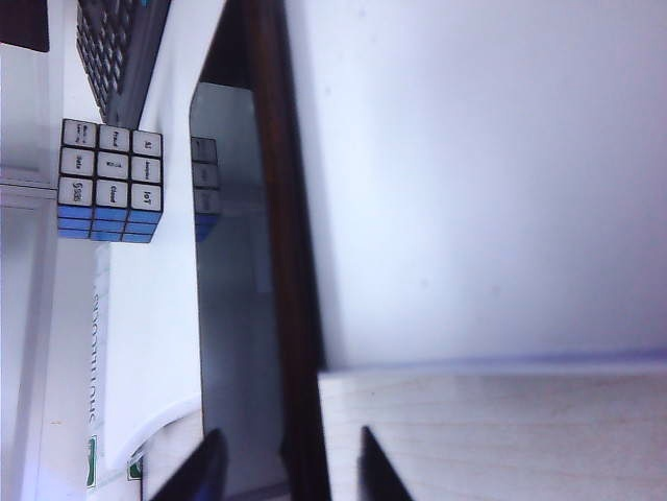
1. hey which is further back, the spot at pixel 195,324 or the spot at pixel 24,398
(a) the spot at pixel 24,398
(b) the spot at pixel 195,324
a
2. Which is nearer to us in this shot, the spot at pixel 479,338 or the spot at pixel 311,343?
(a) the spot at pixel 479,338
(b) the spot at pixel 311,343
a
3. Which is closer: the spot at pixel 102,333, the spot at pixel 502,209?
(a) the spot at pixel 502,209
(b) the spot at pixel 102,333
a
4. Work out how far the spot at pixel 496,216 is from the camera's viewpoint.
(a) 3 in
(b) 1 in
a
